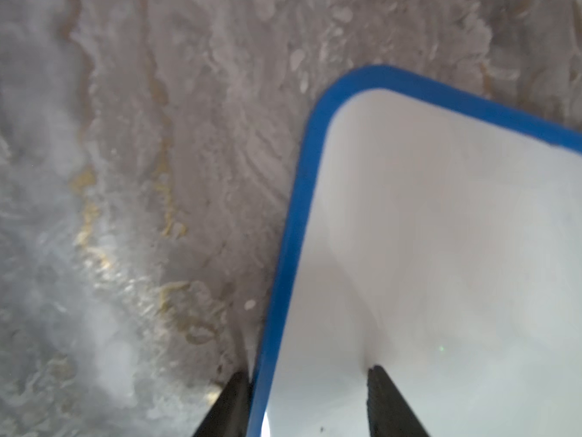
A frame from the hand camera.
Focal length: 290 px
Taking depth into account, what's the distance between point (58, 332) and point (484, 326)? Approximately 13.6 centimeters.
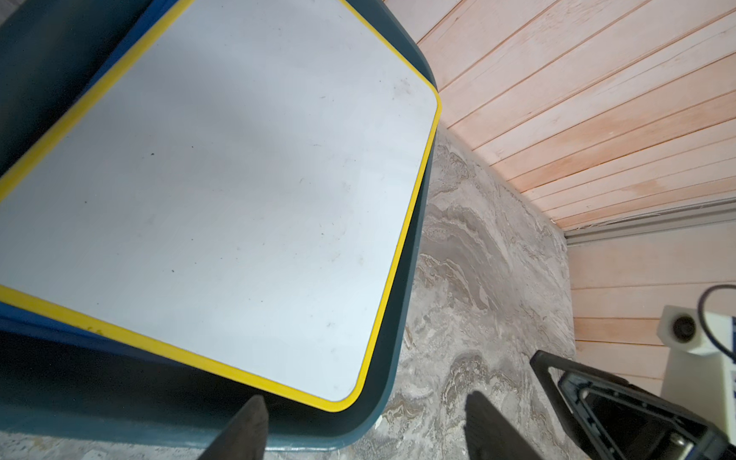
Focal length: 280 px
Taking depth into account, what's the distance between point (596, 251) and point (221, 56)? Approximately 90.2 centimeters.
